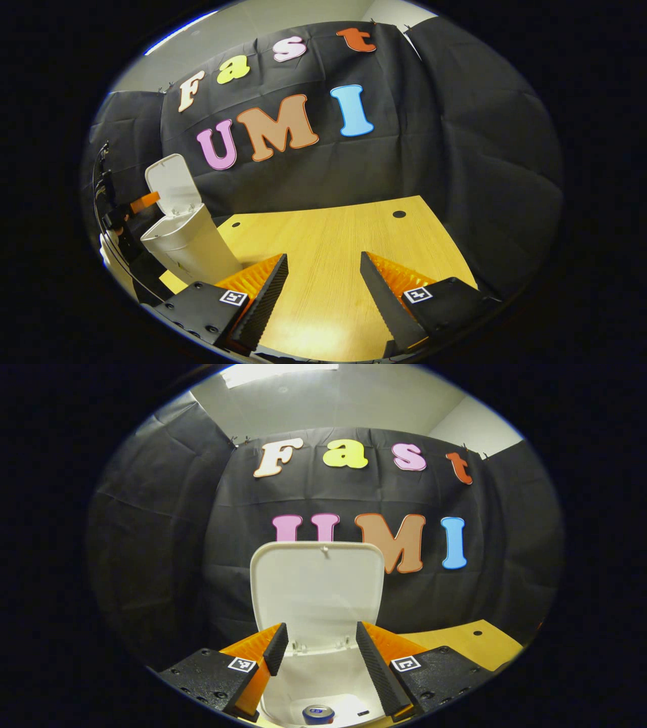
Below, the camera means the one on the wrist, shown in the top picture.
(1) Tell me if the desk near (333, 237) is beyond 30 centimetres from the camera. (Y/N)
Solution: Y
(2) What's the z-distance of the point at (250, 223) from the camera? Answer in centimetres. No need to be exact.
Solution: roughly 82 centimetres
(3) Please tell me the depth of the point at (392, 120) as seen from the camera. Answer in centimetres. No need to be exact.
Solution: roughly 68 centimetres
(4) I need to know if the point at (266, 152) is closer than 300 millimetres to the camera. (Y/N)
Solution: N
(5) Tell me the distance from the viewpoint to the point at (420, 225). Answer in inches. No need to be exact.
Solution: roughly 20 inches
